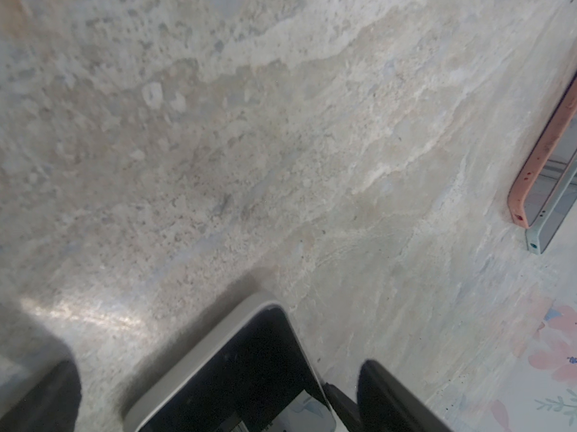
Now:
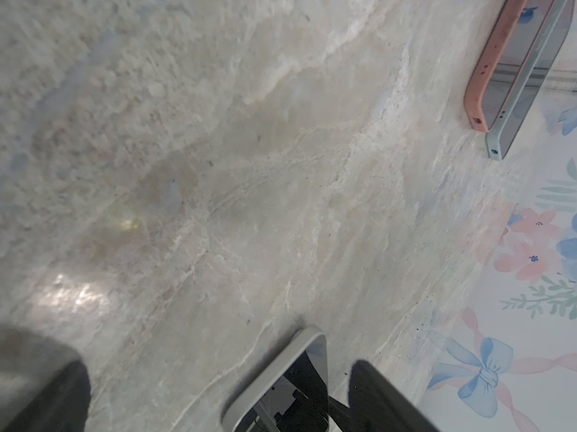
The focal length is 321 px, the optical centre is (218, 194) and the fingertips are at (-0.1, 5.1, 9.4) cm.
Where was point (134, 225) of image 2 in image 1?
[274, 268]
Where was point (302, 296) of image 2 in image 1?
[359, 348]
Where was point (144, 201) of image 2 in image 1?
[282, 253]
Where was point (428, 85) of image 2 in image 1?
[479, 185]
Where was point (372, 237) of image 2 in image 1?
[419, 307]
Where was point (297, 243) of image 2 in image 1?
[364, 301]
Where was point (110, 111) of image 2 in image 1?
[281, 195]
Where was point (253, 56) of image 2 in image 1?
[363, 163]
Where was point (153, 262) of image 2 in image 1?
[276, 297]
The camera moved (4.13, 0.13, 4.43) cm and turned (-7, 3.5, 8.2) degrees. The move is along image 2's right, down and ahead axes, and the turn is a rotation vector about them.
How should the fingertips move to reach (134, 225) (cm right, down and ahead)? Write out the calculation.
Match in image 1: (274, 268)
Lens distortion: small
Without the rotation = (274, 268) rotated by (7, -3.5, -8.2) degrees = (260, 220)
Shift in x = 260 - 134 = 126 px
Pixels from centre = 260 - 218 = 42 px
Depth = (focal length * move right - pixels from centre * move ahead) / shift = (321 * 4.13 - 42 * 4.43) / 126 = (1325.73 - 186.06) / 126 = 1139.67 / 126 = 9.0 cm
Right of the camera = (x - centre x) * depth / focal length = (134 - 218) * 9.0 / 321 = -2.4 cm
Down from the camera = (y - centre y) * depth / focal length = (225 - 194) * 9.0 / 321 = 0.9 cm
Offset = (right, down, depth) - fingertips = (-2.4, 0.9, 9.0) - (-0.1, 5.1, 9.4) = (-2.3, -4.2, -0.4) cm
Between the fingers? no
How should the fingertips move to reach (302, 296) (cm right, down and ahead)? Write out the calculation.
Match in image 1: (359, 348)
Lens distortion: small
Without the rotation = (359, 348) rotated by (7, -3.5, -8.2) degrees = (347, 281)
Shift in x = 347 - 302 = 45 px
Pixels from centre = 347 - 218 = 129 px
Depth = (focal length * move right - pixels from centre * move ahead) / shift = (321 * 4.13 - 129 * 4.43) / 45 = (1325.73 - 571.47) / 45 = 754.26 / 45 = 16.8 cm
Right of the camera ≈ 4.4 cm
Down from the camera ≈ 5.1 cm
Offset = (right, down, depth) - fingertips = (4.4, 5.1, 16.8) - (-0.1, 5.1, 9.4) = (4.5, 0.0, 7.4) cm
Between the fingers? no
